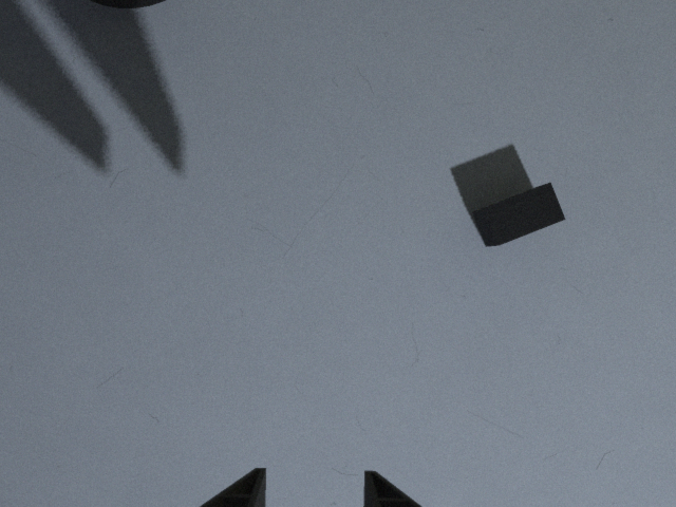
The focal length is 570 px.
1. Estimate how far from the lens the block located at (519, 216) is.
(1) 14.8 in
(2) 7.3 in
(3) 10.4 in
3
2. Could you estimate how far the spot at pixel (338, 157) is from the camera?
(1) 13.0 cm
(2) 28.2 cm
2
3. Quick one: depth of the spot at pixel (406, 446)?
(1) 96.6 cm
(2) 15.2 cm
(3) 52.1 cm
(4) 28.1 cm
4
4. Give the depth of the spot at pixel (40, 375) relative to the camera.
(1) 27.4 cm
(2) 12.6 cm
1
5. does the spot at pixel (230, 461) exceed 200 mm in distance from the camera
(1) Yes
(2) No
1
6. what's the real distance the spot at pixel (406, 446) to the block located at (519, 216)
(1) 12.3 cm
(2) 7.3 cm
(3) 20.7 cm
1
